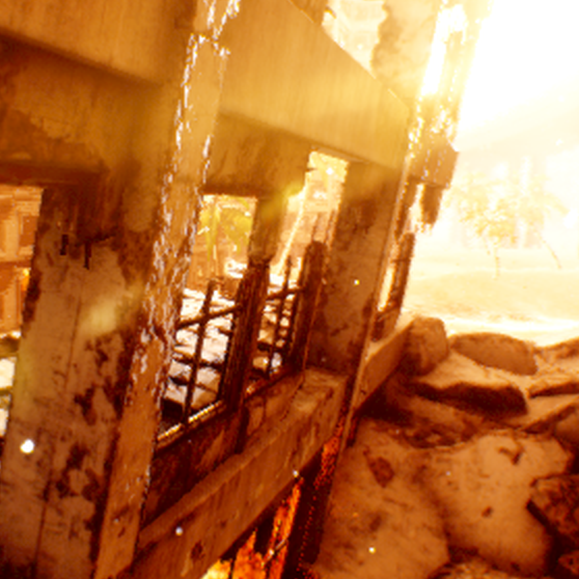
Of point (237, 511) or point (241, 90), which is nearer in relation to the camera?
point (241, 90)

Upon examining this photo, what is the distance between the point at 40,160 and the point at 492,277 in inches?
2427

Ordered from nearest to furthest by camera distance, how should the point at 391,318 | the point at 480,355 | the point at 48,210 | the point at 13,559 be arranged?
the point at 48,210
the point at 13,559
the point at 391,318
the point at 480,355

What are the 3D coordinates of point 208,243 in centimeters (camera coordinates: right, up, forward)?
(-399, 225, 3134)

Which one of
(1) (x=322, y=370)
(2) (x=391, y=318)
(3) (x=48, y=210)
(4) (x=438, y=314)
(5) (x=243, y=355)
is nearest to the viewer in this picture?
(3) (x=48, y=210)

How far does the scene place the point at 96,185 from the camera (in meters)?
2.52

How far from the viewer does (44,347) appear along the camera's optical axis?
288cm

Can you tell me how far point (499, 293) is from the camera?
193ft

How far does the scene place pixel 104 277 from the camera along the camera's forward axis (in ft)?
8.98

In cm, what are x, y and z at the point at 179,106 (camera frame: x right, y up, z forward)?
(-45, 74, 258)

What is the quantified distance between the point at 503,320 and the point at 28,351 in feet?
180

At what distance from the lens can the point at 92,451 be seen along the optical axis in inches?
112

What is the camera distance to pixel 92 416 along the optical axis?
9.26ft

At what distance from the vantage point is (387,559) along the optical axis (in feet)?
27.3

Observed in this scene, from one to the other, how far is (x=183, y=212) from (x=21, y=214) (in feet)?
92.4

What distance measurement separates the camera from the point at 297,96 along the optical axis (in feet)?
13.1

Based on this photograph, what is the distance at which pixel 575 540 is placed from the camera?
26.9 ft

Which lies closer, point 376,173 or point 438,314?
point 376,173

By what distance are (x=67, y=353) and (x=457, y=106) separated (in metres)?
10.2

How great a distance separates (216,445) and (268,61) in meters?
2.55

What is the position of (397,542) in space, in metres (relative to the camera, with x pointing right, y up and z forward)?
(1.25, -3.06, 8.56)

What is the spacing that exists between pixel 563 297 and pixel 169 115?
2422 inches

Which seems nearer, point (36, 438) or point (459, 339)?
point (36, 438)
